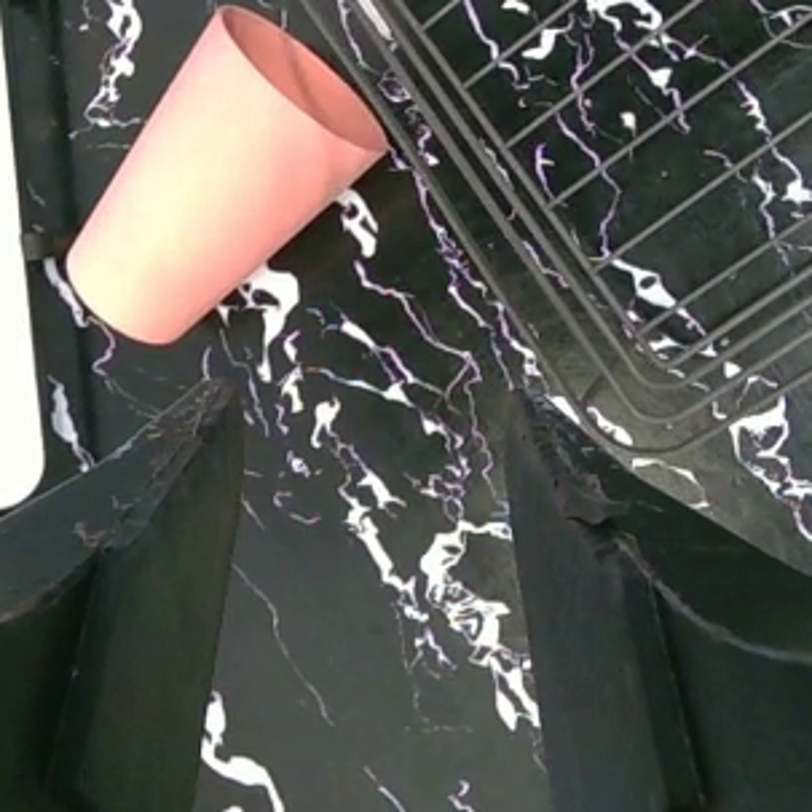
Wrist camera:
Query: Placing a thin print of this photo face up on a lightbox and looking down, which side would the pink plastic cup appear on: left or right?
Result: Left
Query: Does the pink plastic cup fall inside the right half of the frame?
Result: No
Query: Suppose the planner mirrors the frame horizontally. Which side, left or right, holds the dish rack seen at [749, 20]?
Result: Left
